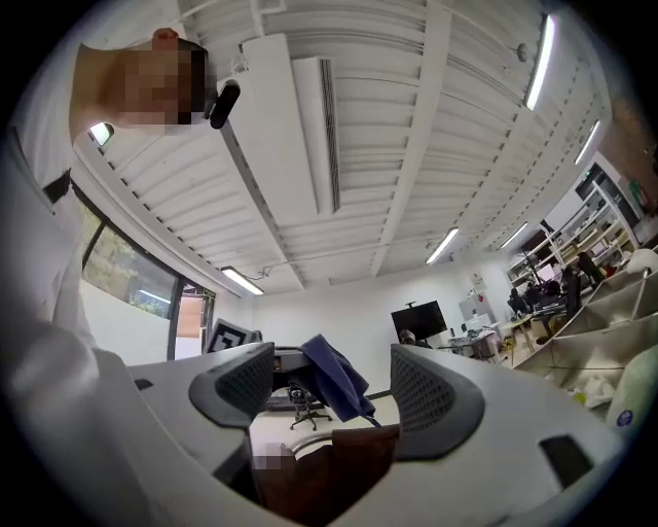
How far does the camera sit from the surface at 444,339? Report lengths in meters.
3.06 m
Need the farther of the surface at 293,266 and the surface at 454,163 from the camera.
the surface at 293,266
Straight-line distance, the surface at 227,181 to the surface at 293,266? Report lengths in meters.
1.96 m
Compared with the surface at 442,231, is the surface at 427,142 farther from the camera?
no
